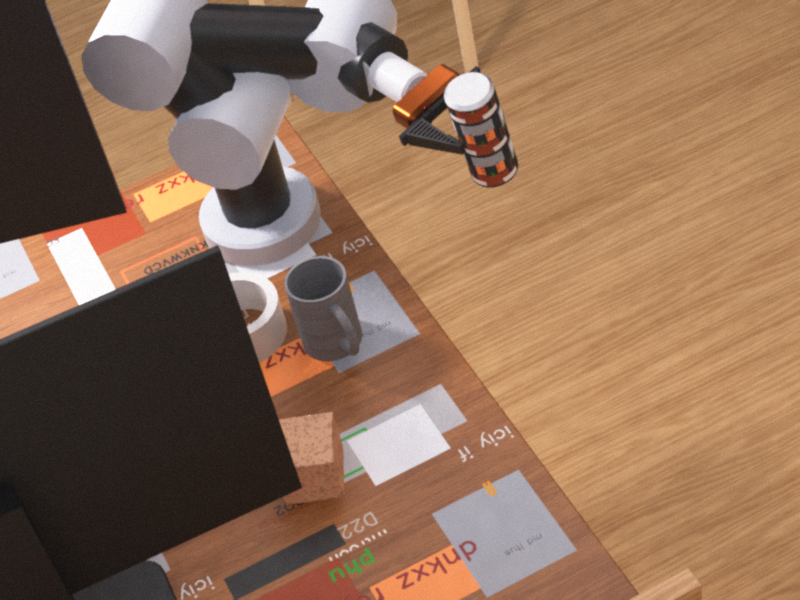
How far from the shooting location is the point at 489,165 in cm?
186.3

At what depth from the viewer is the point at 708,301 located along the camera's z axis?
2.970m

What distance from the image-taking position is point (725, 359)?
9.442 ft

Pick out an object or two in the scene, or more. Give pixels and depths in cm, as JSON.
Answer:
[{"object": "can", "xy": [481, 129], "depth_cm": 181.8}, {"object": "mug", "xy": [323, 308], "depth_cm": 183.3}]

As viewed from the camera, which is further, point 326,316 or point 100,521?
point 326,316

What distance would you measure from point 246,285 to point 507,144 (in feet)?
1.082

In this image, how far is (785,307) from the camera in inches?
115.45

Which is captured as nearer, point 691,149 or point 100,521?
point 100,521

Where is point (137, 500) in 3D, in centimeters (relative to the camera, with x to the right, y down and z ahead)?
(-23.3, 17.8, 155.3)

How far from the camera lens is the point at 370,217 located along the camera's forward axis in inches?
127.93

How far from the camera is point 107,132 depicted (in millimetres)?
3548

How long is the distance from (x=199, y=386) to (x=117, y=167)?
80.28 inches

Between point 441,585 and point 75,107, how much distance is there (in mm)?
613

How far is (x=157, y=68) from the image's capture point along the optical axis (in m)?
1.825

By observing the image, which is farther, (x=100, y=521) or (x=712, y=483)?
(x=712, y=483)

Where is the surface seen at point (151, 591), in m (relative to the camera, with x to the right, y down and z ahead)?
(-0.243, 0.285, 1.712)

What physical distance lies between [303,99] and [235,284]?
0.749 ft

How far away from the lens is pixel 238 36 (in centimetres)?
188.6
